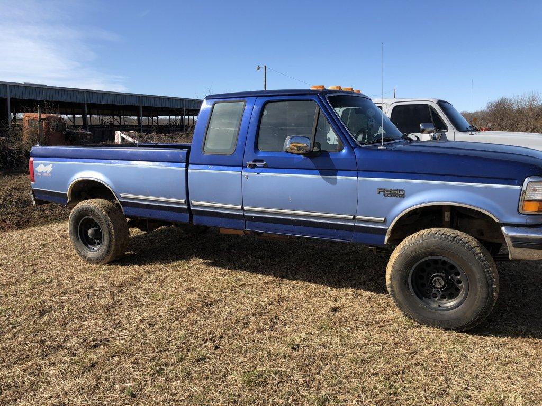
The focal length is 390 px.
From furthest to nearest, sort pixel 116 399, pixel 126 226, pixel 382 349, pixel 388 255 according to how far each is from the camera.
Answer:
pixel 126 226
pixel 388 255
pixel 382 349
pixel 116 399

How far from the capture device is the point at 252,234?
4414 millimetres

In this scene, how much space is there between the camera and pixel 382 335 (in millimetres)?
3318

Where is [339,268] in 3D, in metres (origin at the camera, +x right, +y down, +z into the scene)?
(0.85, 0.83, 4.93)

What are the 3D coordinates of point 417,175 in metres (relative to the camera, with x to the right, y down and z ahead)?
(1.26, -0.24, 3.39)

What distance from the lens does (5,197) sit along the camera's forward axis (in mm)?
9023

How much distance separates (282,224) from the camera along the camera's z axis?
4.07m

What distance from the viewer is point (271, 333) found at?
11.1ft

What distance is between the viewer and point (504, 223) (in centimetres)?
316

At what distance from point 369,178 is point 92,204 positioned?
3.51 m

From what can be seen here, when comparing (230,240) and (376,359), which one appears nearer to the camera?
(376,359)

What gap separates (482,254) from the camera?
321 cm

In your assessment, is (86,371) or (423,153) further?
(423,153)

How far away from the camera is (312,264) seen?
507 cm

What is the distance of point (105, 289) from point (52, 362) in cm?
139

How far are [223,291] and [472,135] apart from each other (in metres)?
4.94

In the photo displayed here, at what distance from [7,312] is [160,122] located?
55796 mm

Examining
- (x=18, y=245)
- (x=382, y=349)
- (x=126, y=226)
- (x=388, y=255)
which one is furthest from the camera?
(x=18, y=245)

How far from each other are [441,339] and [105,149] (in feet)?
14.3

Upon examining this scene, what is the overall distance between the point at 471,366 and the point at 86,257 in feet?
14.9

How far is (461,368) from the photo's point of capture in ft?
9.37

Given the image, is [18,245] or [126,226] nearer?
[126,226]

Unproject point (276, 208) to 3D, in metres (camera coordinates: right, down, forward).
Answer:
(0.06, 0.05, 4.03)
